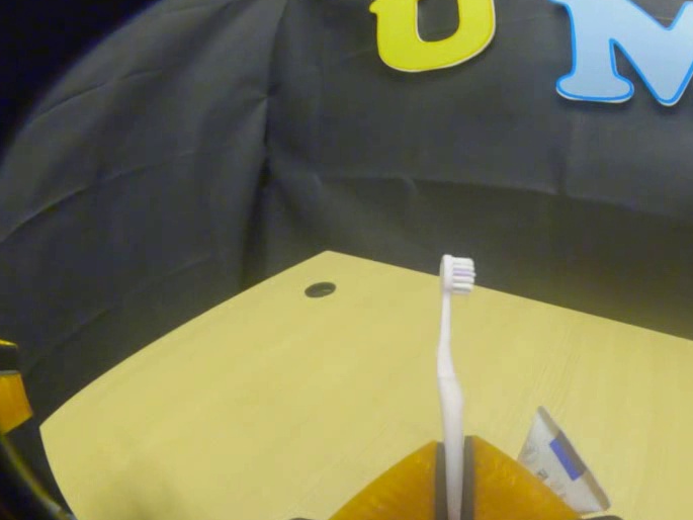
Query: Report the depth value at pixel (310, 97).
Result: The camera is 82.5 cm from pixel (310, 97).
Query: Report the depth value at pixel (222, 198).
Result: The camera is 90.2 cm from pixel (222, 198).
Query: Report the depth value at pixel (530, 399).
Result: The camera is 26.8 cm from pixel (530, 399).
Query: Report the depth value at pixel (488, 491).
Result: The camera is 7.3 cm from pixel (488, 491).
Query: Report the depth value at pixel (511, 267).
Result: The camera is 50.8 cm from pixel (511, 267).
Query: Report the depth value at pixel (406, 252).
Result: The camera is 67.2 cm from pixel (406, 252).
